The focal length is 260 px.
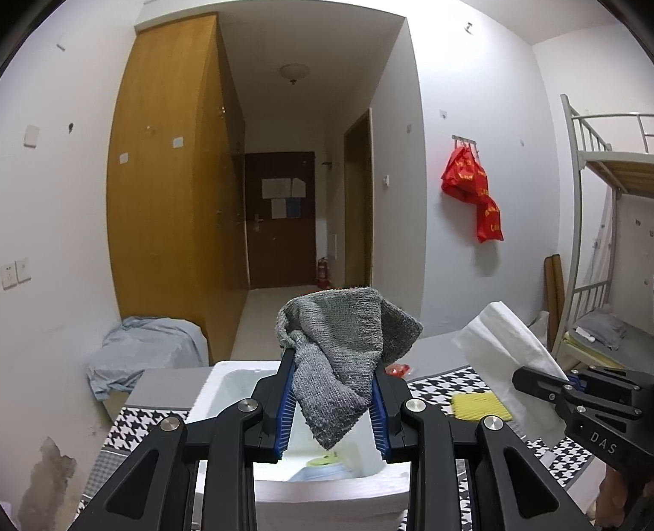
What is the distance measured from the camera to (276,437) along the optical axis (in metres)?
0.064

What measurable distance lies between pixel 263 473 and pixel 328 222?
3.584 metres

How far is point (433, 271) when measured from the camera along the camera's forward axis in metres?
1.455

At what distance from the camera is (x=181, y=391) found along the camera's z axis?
426mm

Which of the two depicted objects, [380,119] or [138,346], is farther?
[380,119]

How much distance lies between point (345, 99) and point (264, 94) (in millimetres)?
951

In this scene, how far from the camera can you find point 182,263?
126.4 centimetres

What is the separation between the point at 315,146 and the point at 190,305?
3167mm

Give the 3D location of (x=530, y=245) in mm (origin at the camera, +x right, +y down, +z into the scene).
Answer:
(1598, -194, 1617)

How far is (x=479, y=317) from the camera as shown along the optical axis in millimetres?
182

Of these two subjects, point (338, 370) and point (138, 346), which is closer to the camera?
point (338, 370)

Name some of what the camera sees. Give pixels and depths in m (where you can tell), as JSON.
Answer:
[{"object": "wooden wardrobe", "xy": [171, 161], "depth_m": 1.151}, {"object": "bunk bed", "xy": [614, 169]}, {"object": "white foam box", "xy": [239, 385], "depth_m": 0.257}, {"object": "blue-grey garment", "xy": [145, 349], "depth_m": 0.990}, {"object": "grey knitted cloth", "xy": [345, 336], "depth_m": 0.110}, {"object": "tissue", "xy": [503, 349], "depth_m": 0.157}]

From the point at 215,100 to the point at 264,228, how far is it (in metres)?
2.359

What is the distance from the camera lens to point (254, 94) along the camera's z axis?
2.538 m

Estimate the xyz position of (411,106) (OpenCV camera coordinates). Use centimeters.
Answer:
(52.4, -101.4, 138.1)

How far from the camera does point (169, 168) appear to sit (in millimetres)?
1156

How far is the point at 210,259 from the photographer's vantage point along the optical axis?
1.606 meters

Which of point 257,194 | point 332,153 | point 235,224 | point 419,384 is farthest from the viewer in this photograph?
point 257,194
